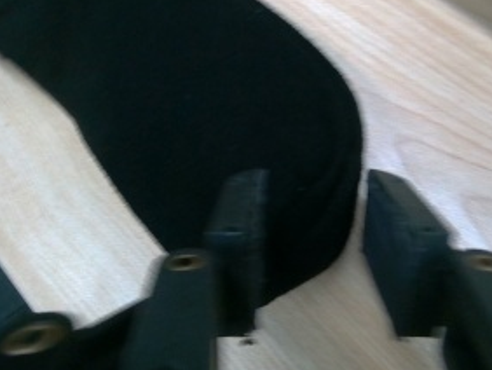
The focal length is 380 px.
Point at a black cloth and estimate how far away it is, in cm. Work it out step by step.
Position in the image: (201, 93)
Edge pixels: (103, 165), (270, 12)
Size in pixels = √((270 - 103)² + (165 - 12)²) = 226 px
Real size ≈ 8.2 cm
Depth = focal length × real size / size in pixels = 380 × 8.2 / 226 = 13.8 cm
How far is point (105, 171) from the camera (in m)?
0.14
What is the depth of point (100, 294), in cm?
13.7
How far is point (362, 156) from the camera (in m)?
0.12
